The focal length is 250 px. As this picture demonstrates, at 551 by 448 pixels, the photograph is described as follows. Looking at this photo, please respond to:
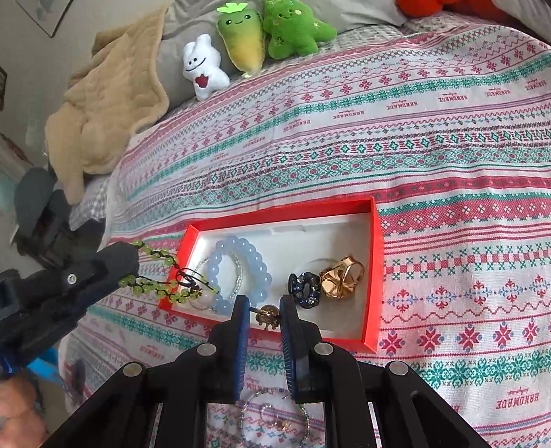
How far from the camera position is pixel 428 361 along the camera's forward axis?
11.6 cm

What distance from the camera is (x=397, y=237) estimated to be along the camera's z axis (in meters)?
0.185

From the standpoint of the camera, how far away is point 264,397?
0.520 ft

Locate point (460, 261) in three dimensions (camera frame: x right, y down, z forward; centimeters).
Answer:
(13.5, 2.4, 14.0)

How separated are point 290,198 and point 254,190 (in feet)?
0.179

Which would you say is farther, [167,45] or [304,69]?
[167,45]

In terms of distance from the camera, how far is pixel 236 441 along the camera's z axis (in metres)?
0.139

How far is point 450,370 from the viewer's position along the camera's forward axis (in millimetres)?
106

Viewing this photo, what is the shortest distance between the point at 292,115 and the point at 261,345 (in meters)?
0.287

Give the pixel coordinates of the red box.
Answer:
(377,263)

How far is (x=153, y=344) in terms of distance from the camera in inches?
9.27

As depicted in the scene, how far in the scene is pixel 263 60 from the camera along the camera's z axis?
51.7 centimetres

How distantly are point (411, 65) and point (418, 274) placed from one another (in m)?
0.284

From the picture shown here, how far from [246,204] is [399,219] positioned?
168mm

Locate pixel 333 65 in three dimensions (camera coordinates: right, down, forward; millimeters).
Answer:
(92, -248, 317)

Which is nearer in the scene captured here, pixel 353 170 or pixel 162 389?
pixel 162 389

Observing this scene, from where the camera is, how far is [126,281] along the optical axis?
10.6cm

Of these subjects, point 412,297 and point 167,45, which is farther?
point 167,45

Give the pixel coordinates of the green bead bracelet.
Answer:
(169,283)
